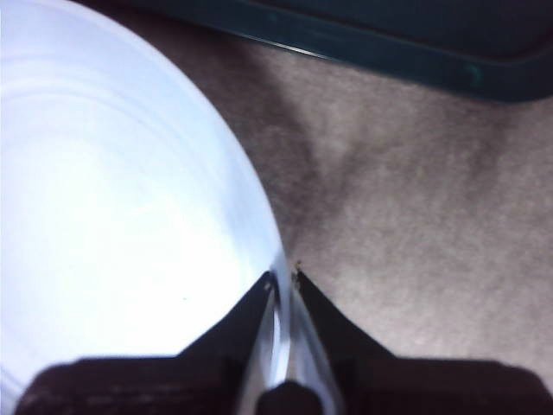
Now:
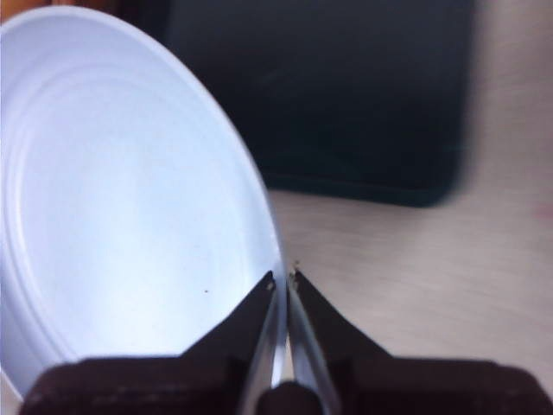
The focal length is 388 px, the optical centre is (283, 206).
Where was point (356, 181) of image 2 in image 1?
[352, 26]
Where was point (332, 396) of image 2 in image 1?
on the gripper
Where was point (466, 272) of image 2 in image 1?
[528, 238]
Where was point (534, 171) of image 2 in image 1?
out of view
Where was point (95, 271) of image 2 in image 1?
out of view
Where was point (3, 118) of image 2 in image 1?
out of view
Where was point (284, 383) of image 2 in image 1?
on the gripper
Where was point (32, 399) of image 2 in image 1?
on the gripper
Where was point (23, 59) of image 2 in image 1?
out of view
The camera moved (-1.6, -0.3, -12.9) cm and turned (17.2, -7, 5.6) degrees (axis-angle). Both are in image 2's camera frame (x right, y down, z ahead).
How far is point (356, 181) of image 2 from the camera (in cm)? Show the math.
In image 1: (352, 26)
Lens distortion: small
Corrected for the turn = (352, 26) rotated by (-17.2, 7, -5.6) degrees = (382, 143)
Disparity in y = 143 - 181 = -38 px
Pixels from centre = 143 - 206 = -63 px
Depth = (focal length · move down - pixels from centre · move ahead) / disparity = (388 · (-0.3) - (-63) · (-12.9)) / (-38) = (-116.4 - 812.7) / (-38) = -929.1 / (-38) = 24.4 cm
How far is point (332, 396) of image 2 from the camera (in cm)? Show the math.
In image 1: it moves with the camera, so can't triangulate
Depth by eye ≈ 7.2 cm
